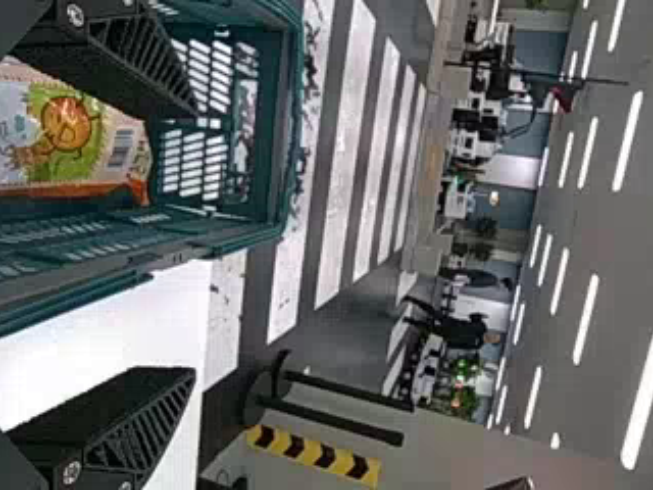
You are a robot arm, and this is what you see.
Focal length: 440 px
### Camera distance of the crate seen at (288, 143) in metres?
0.42 m

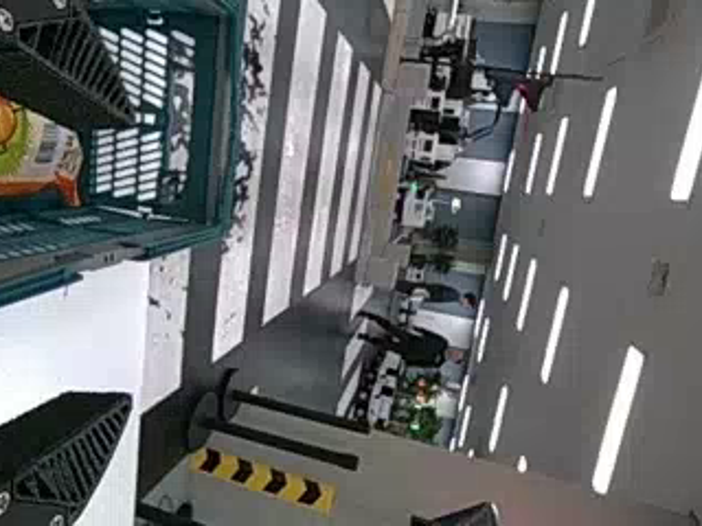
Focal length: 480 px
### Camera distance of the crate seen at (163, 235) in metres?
0.35 m

